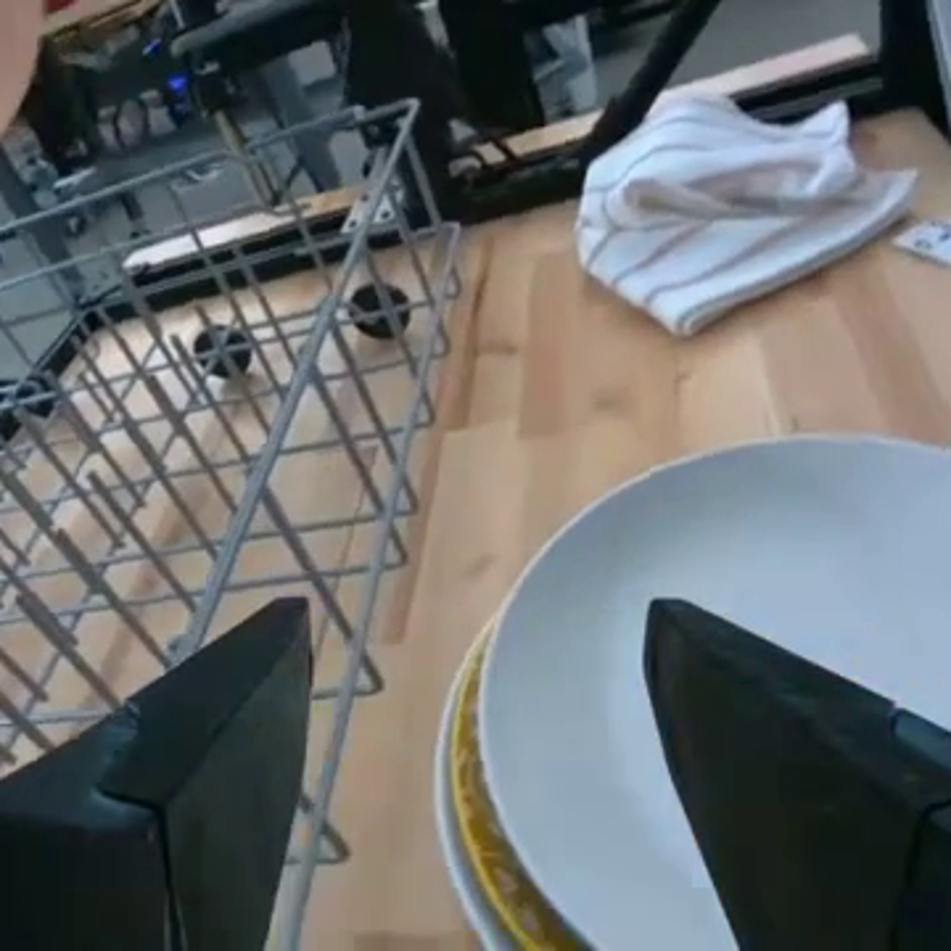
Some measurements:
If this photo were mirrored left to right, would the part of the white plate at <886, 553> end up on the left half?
Yes
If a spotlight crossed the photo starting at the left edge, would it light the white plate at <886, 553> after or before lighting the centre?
After
